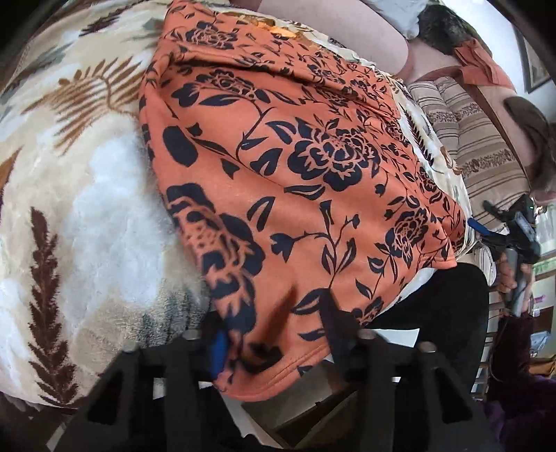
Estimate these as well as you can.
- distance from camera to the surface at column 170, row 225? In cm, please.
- I'd say 10.8 centimeters.
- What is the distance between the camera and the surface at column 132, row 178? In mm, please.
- The surface at column 132, row 178 sits about 105 millimeters away.
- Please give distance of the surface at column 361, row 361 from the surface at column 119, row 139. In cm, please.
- It's about 17.5 centimeters.
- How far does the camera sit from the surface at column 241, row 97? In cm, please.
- 15.1 centimeters.
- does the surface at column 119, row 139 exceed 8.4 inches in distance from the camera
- No
